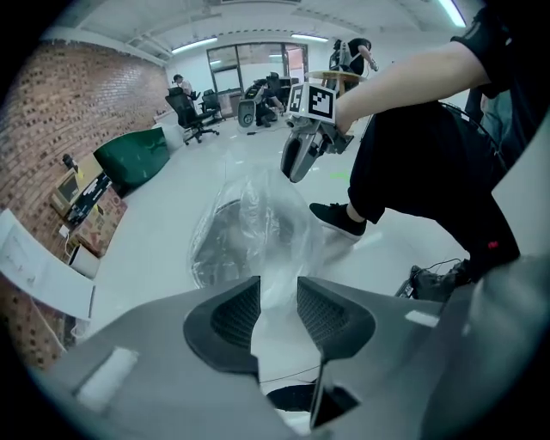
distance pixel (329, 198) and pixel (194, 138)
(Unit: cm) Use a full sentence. The distance separating pixel (329, 198) and pixel (194, 138) is roughly 307.8 centimeters.
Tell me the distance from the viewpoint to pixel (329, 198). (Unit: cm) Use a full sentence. Pixel (329, 198) is at a depth of 72.2 centimeters.
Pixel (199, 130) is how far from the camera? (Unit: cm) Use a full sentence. The z-distance from the camera to pixel (199, 130) is 198.5 centimeters.
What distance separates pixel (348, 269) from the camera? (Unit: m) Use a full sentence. From the lens, pixel (348, 269) is about 0.454 meters away.
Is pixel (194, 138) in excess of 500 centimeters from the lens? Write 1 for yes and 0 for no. 0
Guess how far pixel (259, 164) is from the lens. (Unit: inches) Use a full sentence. Looking through the camera, pixel (259, 164) is about 41.9 inches away.
